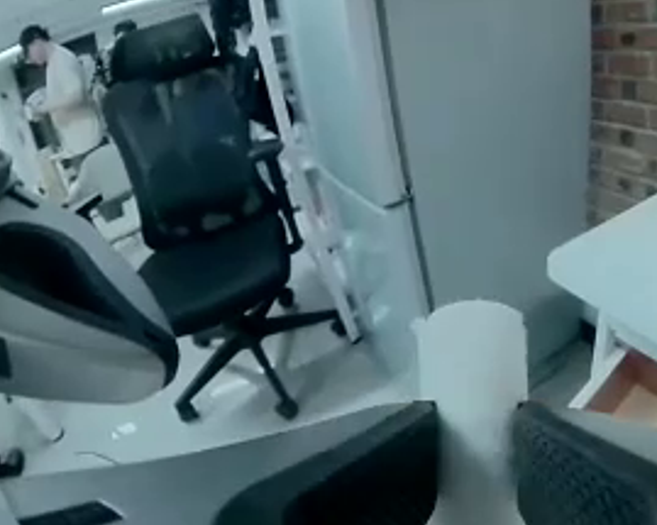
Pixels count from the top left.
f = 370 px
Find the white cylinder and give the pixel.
column 475, row 360
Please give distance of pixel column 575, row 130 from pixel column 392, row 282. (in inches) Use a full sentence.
The estimated distance from pixel column 392, row 282 to pixel column 575, row 130 is 21.2 in.
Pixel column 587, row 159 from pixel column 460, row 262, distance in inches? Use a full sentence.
The distance from pixel column 587, row 159 to pixel column 460, row 262 is 16.9 in.
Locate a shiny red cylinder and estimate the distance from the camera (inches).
I don't see a shiny red cylinder.
